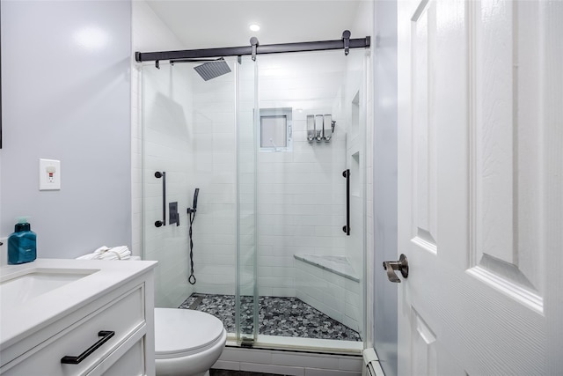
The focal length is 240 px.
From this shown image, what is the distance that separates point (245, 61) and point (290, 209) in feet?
4.00

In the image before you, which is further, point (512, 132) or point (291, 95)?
point (291, 95)

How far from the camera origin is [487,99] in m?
0.39

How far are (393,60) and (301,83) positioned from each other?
95cm

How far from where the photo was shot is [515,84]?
34cm

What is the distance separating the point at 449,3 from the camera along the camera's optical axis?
1.61 feet

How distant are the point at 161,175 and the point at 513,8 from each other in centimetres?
195

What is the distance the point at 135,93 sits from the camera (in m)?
1.65

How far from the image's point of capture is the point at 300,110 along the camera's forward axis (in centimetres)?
211

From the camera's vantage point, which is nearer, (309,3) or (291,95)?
(309,3)

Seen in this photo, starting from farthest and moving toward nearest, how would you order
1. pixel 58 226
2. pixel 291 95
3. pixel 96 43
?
pixel 291 95
pixel 96 43
pixel 58 226

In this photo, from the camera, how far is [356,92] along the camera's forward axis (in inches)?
69.0

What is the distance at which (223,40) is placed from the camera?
7.20 ft

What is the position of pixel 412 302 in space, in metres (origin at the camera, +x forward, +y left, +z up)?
(0.67, -0.36, -0.32)

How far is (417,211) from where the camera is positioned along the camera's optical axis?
660 millimetres

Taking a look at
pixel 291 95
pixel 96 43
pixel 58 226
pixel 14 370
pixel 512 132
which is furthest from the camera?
pixel 291 95

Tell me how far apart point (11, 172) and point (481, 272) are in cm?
142

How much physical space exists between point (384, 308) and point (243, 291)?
963mm

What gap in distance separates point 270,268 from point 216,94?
150cm

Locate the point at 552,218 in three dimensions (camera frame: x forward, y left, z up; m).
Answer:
(0.28, -0.31, -0.04)

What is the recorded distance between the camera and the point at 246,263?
5.86ft

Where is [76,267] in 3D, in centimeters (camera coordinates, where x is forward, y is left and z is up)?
(79, 67, -26)

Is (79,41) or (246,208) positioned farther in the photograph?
(246,208)
